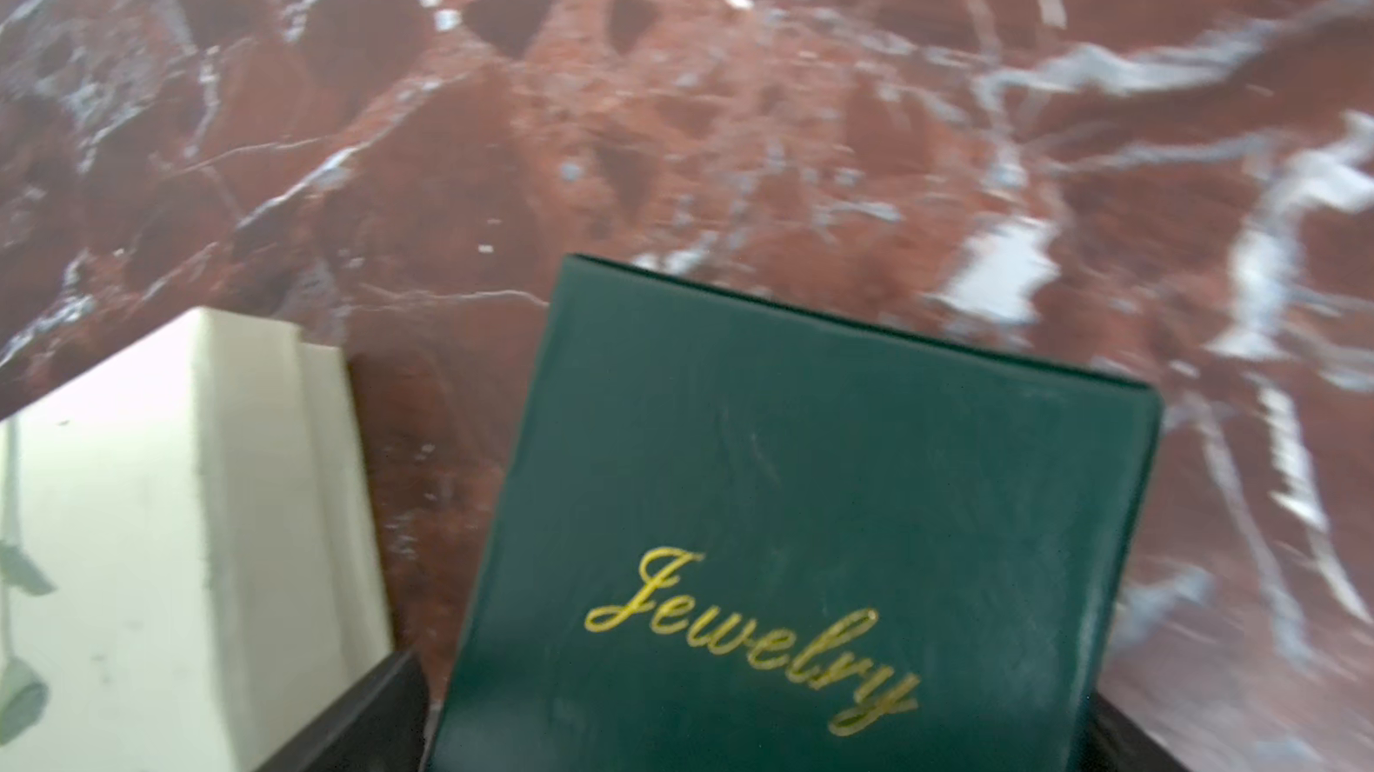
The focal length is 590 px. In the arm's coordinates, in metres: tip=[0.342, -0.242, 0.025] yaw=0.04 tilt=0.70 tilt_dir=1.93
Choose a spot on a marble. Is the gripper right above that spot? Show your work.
Marble: pixel (1137, 107)
Spot straight below the gripper: (725, 687)
Offset right in the image ≈ 0.074 m
Offset up in the image ≈ 0.092 m
Image right, in the arm's axes = (cos(yaw), sin(yaw)) = (cos(0.04), sin(0.04)) = (0.999, 0.040)
Image up, in the arm's axes = (-sin(yaw), cos(yaw)) = (-0.040, 0.999)
Move = offset right * image right + offset up * image up = 0.074 * (0.999, 0.040) + 0.092 * (-0.040, 0.999) = (0.070, 0.095) m
Goal = tip + move = (0.342, -0.242) + (0.070, 0.095) = (0.412, -0.147) m
Distance to move = sqrt(0.070^2 + 0.095^2) = 0.118 m
Lined up (within 0.02 m)? 0.118 >= 0.02, so no
